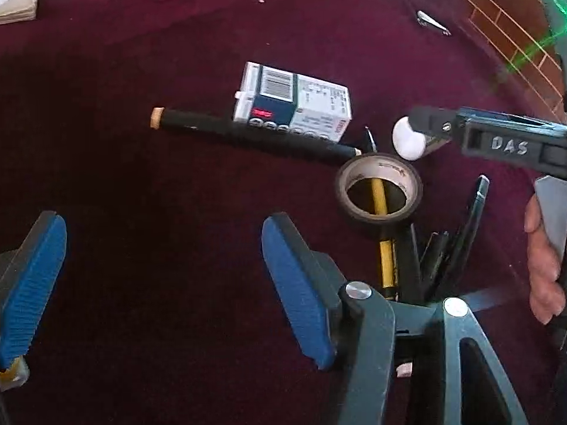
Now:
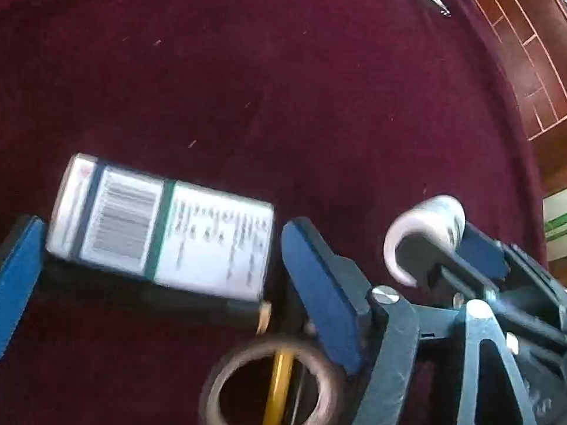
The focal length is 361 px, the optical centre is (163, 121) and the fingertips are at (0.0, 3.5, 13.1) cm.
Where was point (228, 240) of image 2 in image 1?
[328, 95]
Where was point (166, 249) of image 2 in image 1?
[300, 95]
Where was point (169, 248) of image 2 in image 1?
[301, 95]
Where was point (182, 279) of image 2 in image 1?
[309, 108]
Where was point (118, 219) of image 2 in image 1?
[275, 82]
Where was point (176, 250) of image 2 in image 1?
[305, 95]
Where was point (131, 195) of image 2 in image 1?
[279, 75]
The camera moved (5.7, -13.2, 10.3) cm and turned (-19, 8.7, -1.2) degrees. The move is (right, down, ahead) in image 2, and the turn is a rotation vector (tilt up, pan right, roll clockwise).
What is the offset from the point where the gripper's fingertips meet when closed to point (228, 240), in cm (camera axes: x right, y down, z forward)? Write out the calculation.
Same point in image 1: (328, 95)
Lens distortion: significant, but it mostly cancels in the depth
With the camera's turn undone = (328, 95) rotated by (19, -8.7, 1.2) degrees = (277, -25)
Parallax in y = -25 − 240 = -265 px
Pixels from centre = -25 − 121 = -146 px
Depth = (focal length × move down − pixels from centre × move ahead) / parallax = (361 × (-13.2) − (-146) × 10.3) / (-265) = (-4765.2 − (-1503.8)) / (-265) = -3261.4 / (-265) = 12.3 cm
Right of the camera ≈ 2.3 cm
Down from the camera ≈ 4.2 cm
From the fingertips = (right, down, depth) − fingertips = (2.3, 4.2, 12.3) − (0.0, 3.5, 13.1) = (2.3, 0.7, -0.8) cm
Would closing now pinch that exact spot? maybe
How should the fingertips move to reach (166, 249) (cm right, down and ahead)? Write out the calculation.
Same point in image 1: (300, 95)
Lens distortion: small
With the camera's turn undone = (300, 95) rotated by (19, -8.7, 1.2) degrees = (250, -26)
Parallax in y = -26 − 249 = -275 px
Pixels from centre = -26 − 121 = -147 px
Depth = (focal length × move down − pixels from centre × move ahead) / parallax = (361 × (-13.2) − (-147) × 10.3) / (-275) = (-4765.2 − (-1514.1)) / (-275) = -3251.1 / (-275) = 11.8 cm
Right of the camera ≈ 0.1 cm
Down from the camera ≈ 4.4 cm
From the fingertips = (right, down, depth) − fingertips = (0.1, 4.4, 11.8) − (0.0, 3.5, 13.1) = (0.1, 0.9, -1.3) cm
Would closing now pinch that exact spot? yes
